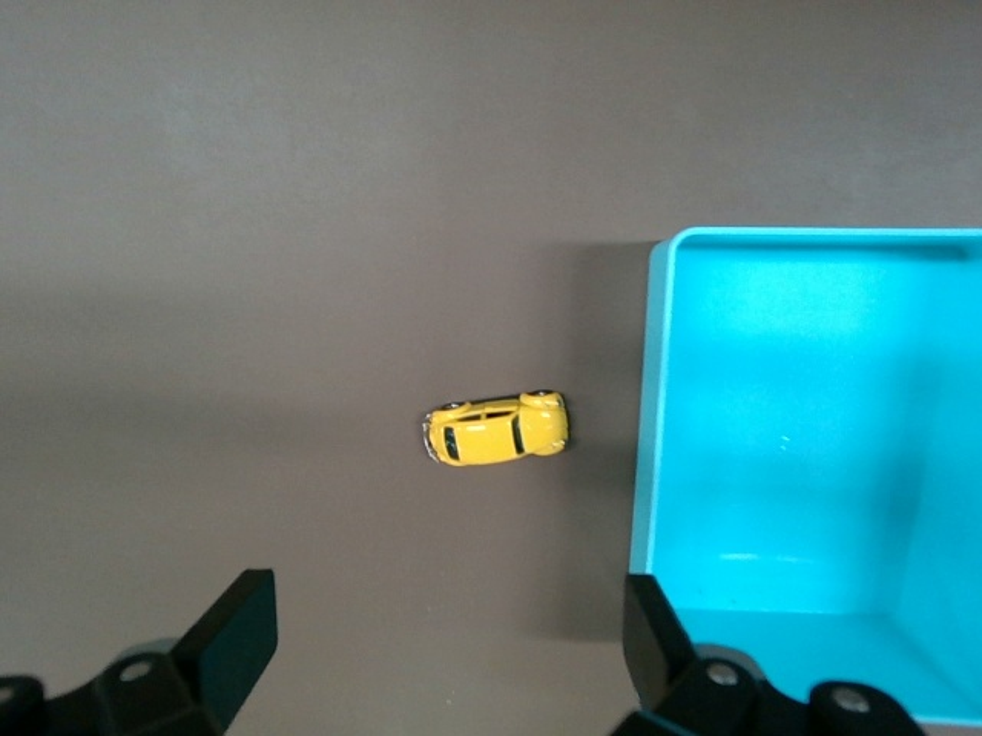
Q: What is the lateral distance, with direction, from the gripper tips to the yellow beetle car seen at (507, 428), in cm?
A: Right 2.2 cm.
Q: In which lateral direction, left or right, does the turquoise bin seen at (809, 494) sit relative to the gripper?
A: Right.
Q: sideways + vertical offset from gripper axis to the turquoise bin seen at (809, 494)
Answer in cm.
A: Right 26.2 cm and down 7.3 cm.
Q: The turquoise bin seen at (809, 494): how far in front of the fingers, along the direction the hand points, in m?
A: Approx. 0.292 m.
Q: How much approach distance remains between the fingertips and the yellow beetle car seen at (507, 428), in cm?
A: Approx. 26.8 cm.
